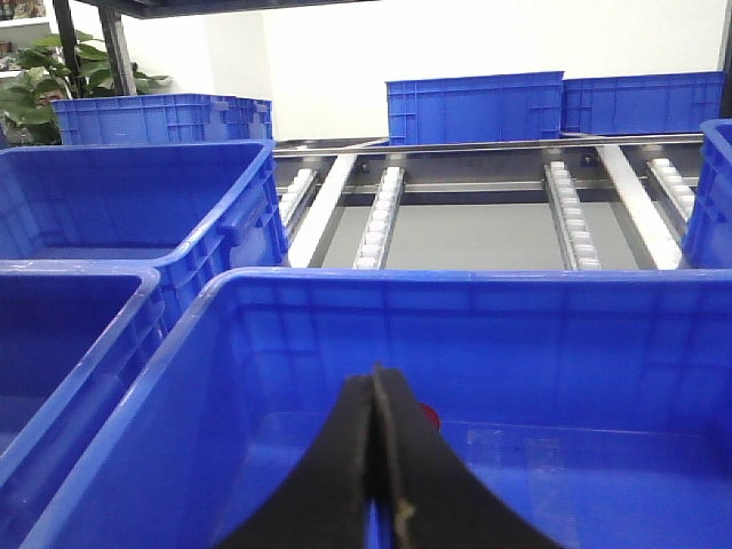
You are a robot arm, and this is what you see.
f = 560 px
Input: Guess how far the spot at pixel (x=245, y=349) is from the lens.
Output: Estimated at 0.491 metres.
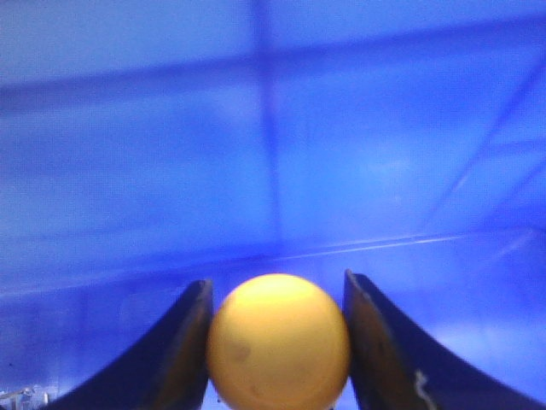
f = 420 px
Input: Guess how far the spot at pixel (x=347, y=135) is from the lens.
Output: Estimated at 0.113 metres.
